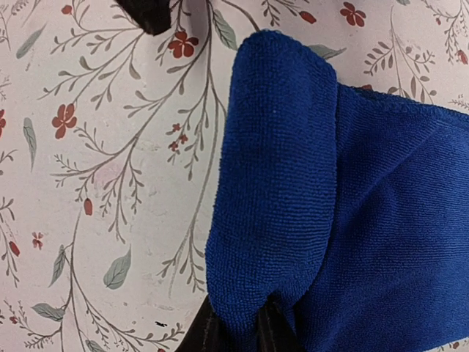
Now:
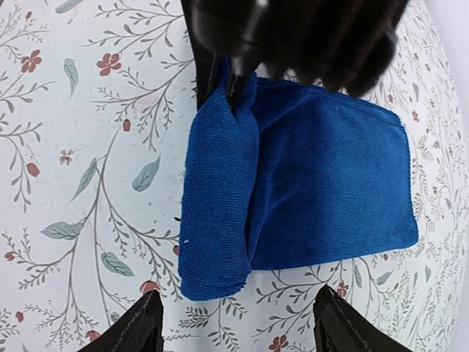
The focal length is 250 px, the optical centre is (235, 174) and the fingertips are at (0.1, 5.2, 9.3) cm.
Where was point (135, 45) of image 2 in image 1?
[93, 85]
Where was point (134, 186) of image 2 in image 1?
[106, 282]
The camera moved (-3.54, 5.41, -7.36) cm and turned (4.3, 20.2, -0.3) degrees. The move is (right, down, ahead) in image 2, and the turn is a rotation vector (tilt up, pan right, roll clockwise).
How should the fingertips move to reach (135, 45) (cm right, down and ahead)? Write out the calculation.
Same point in image 1: (93, 85)
Lens distortion: significant, but it mostly cancels in the depth
Corrected for the turn = (93, 85) rotated by (-4.3, -20.2, 0.3) degrees = (-52, 78)
Disparity in x = -52 - 135 = -187 px
Pixels from centre = -52 - 235 = -287 px
Depth = (focal length × move right - pixels from centre × move ahead) / disparity = (250 × (-3.54) - (-287) × (-7.36)) / (-187) = (-885 - 2112.32) / (-187) = -2997.32 / (-187) = 16.0 cm
Right of the camera ≈ -7.5 cm
Down from the camera ≈ -9.7 cm
Offset = (right, down, depth) - fingertips = (-7.5, -9.7, 16.0) - (0.1, 5.2, 9.3) = (-7.6, -14.9, 6.7) cm
Between the fingers? no
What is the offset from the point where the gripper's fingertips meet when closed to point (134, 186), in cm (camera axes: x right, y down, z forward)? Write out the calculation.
Same point in image 1: (106, 282)
Lens distortion: too large to triangulate
Depth ≈ 14.7 cm
Right of the camera ≈ -6.3 cm
Down from the camera ≈ 0.8 cm
Offset = (right, down, depth) - fingertips = (-6.3, 0.8, 14.7) - (0.1, 5.2, 9.3) = (-6.4, -4.4, 5.4) cm
Between the fingers? no
